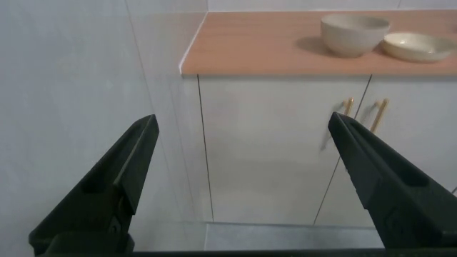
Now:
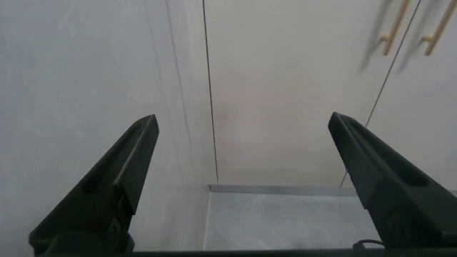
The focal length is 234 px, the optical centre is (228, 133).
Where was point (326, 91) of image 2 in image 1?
[293, 170]
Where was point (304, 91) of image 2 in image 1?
[276, 170]
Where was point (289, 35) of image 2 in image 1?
[262, 138]
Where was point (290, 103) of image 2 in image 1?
[266, 177]
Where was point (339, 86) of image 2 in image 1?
[302, 167]
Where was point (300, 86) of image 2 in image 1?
[273, 167]
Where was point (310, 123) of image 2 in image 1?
[282, 189]
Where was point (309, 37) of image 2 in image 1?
[277, 139]
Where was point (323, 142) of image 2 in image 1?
[293, 200]
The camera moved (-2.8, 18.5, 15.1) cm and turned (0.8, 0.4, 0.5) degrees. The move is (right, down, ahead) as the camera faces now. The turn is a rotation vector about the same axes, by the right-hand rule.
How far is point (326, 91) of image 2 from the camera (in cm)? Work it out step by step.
In image 1: (293, 170)
Lens distortion: small
With the camera's turn undone = (293, 170) rotated by (-0.8, -0.4, -0.5) degrees = (292, 173)
Shift in y = 173 - 91 = 82 px
Pixels from centre = 173 - 133 = 40 px
Depth = (focal length × move down - pixels from centre × move ahead) / shift = (234 × 18.5 - 40 × 15.1) / 82 = (4329 - 604) / 82 = 3725 / 82 = 45.4 cm
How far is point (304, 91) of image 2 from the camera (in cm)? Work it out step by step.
In image 1: (276, 170)
Lens distortion: small
With the camera's turn undone = (276, 170) rotated by (-0.8, -0.4, -0.5) degrees = (275, 173)
Shift in y = 173 - 91 = 82 px
Pixels from centre = 173 - 133 = 40 px
Depth = (focal length × move down - pixels from centre × move ahead) / shift = (234 × 18.5 - 40 × 15.1) / 82 = (4329 - 604) / 82 = 3725 / 82 = 45.4 cm
